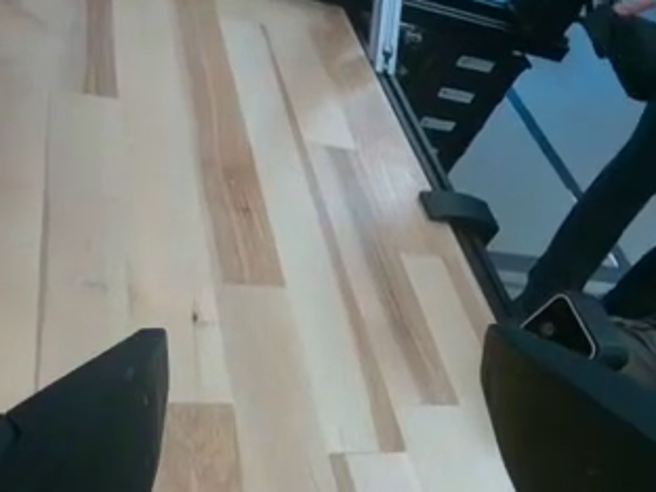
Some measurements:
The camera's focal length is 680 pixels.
The camera depth at point (123, 463) is 8 cm.
When point (148, 24) and point (423, 301) are compared by camera distance, the farther is point (148, 24).
Seen from the camera, point (518, 339) lies at a depth of 10 cm.
The distance from the camera to point (579, 392) comes out to 8 cm.
Of point (579, 116) and point (295, 162), the lower depth value goes to point (295, 162).
The 3D distance between point (423, 301) and point (148, 24) comes to 30 cm.
